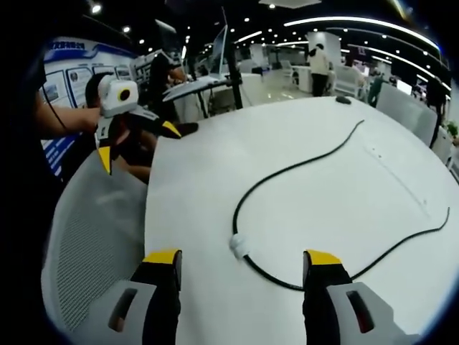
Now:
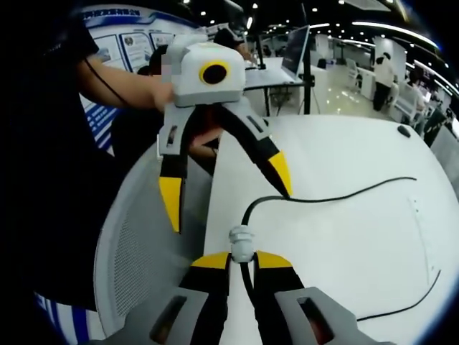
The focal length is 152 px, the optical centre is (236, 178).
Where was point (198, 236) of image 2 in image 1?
[141, 246]
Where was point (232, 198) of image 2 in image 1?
[167, 198]
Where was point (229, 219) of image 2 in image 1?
[166, 218]
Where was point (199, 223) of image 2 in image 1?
[139, 234]
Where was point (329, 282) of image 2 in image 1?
hidden
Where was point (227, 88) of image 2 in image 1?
moved
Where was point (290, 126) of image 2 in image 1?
[221, 122]
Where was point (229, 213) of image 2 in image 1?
[165, 212]
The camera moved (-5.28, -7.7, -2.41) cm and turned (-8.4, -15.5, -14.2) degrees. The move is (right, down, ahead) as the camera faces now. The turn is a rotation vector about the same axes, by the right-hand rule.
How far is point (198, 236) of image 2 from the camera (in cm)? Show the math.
In image 1: (141, 246)
Lens distortion: too large to triangulate
Depth ≈ 32.0 cm
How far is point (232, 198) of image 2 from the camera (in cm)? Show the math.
In image 1: (167, 198)
Lens distortion: too large to triangulate
Depth ≈ 35.1 cm
